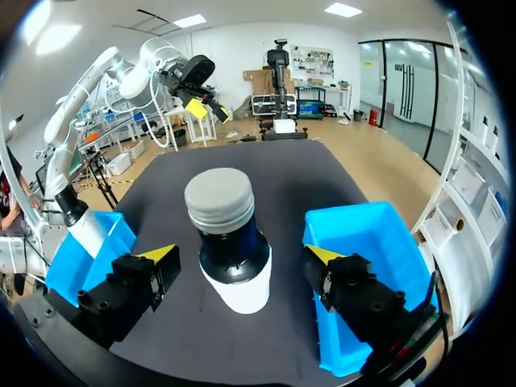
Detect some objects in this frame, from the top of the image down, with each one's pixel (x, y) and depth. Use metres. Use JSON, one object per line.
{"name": "cardboard box", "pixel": [261, 80], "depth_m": 3.203}
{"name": "black trash can", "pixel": [357, 114], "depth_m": 3.169}
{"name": "red fire extinguisher", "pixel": [373, 116], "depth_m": 2.954}
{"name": "black trash can", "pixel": [180, 135], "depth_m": 2.560}
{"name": "white storage bin", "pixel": [134, 152], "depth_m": 2.529}
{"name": "white storage bin", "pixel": [121, 163], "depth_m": 2.198}

